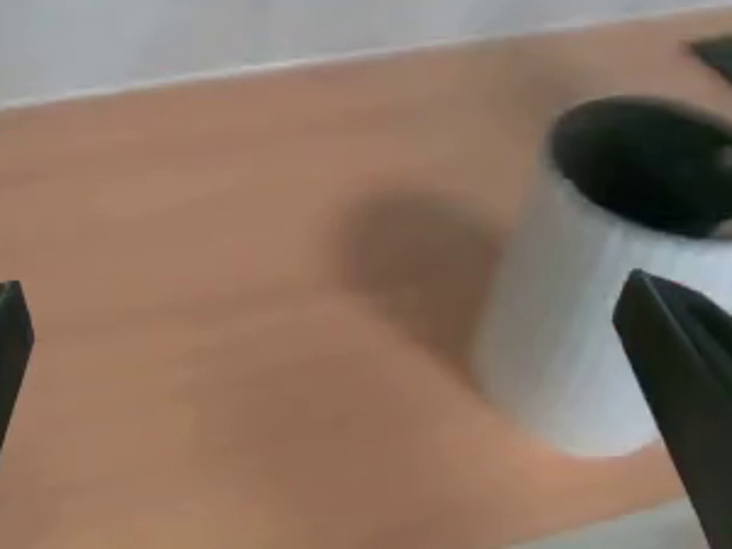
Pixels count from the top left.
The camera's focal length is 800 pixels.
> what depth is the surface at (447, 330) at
62.4 cm
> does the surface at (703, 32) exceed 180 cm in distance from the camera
no
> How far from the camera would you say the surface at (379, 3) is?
89.2 cm
